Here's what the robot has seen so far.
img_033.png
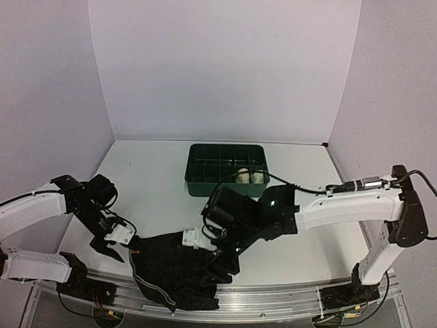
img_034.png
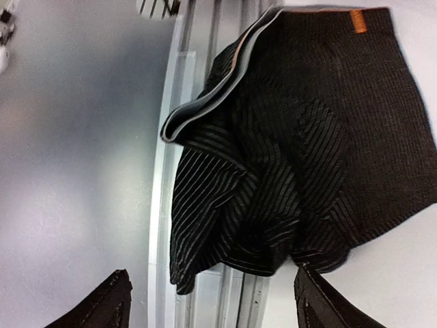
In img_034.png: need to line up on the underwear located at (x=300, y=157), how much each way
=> 0.078 m to the right / 0.007 m up
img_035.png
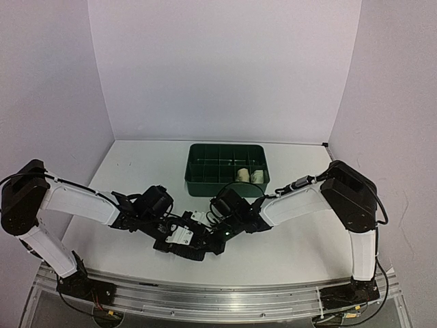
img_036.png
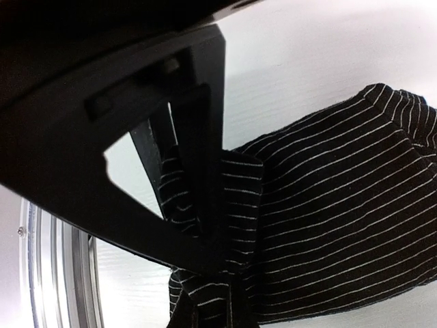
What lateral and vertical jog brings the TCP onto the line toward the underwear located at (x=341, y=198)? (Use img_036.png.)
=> 0.055 m to the right / 0.035 m up
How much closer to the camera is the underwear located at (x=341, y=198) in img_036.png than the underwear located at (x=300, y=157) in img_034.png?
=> 0.106 m
